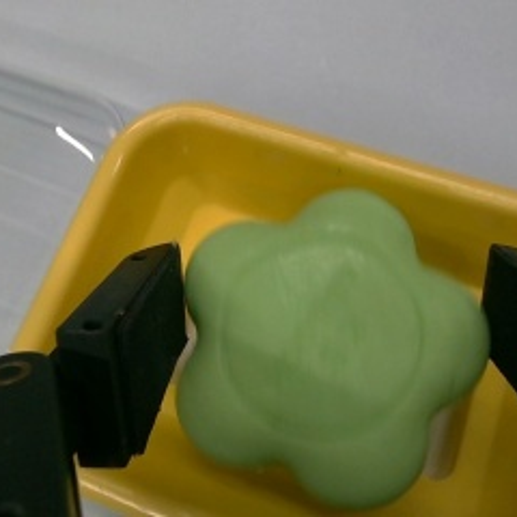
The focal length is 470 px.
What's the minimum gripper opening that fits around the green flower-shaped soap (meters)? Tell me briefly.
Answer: 0.056 meters, roughly.
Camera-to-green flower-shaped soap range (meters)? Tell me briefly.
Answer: Estimated at 0.088 meters.
